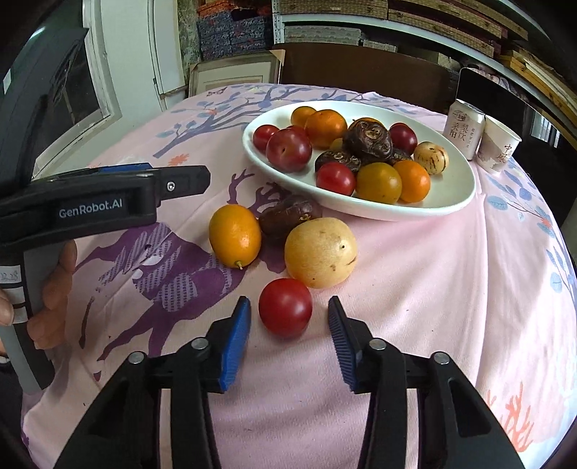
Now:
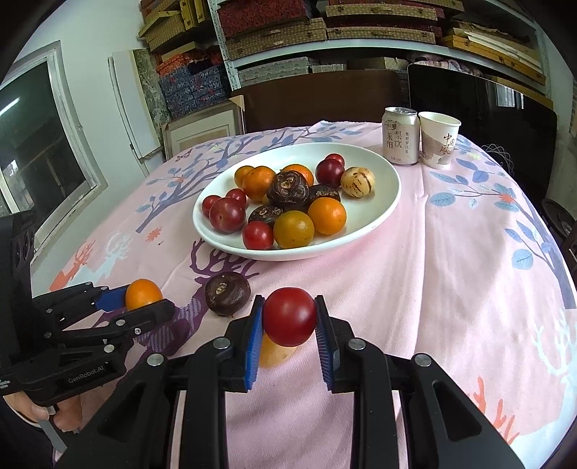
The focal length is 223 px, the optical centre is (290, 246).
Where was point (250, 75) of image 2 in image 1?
[297, 32]
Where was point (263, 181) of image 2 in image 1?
[334, 125]
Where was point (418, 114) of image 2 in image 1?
[486, 116]
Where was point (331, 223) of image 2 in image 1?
[417, 190]
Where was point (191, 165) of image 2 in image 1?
[226, 100]
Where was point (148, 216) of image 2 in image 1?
[171, 142]
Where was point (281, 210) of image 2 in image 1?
[358, 160]
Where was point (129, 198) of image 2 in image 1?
[148, 124]
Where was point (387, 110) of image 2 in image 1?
[458, 101]
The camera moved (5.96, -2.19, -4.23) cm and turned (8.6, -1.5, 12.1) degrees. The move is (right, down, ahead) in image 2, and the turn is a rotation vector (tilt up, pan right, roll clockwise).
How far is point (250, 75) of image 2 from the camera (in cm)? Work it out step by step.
In image 1: (297, 32)
Lens distortion: too large to triangulate
Depth by eye ≈ 94.6 cm
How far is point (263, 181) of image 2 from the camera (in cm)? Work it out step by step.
In image 1: (334, 125)
Lens distortion: too large to triangulate
Depth by eye ≈ 26.1 cm
